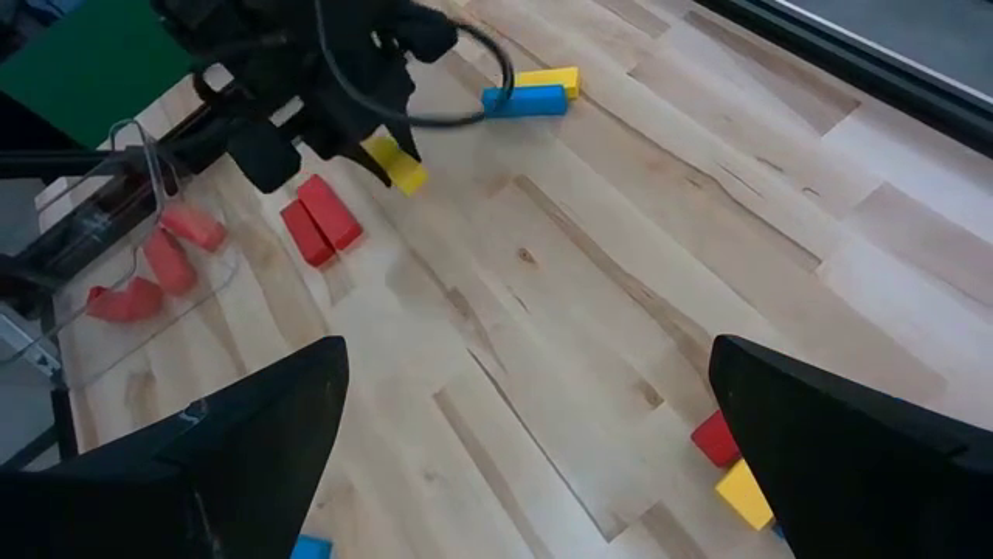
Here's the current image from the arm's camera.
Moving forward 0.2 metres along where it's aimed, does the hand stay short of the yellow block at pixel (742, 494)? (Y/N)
N
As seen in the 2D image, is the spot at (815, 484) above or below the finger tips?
below
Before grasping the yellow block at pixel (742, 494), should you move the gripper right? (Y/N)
Y
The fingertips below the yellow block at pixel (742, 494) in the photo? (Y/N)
N
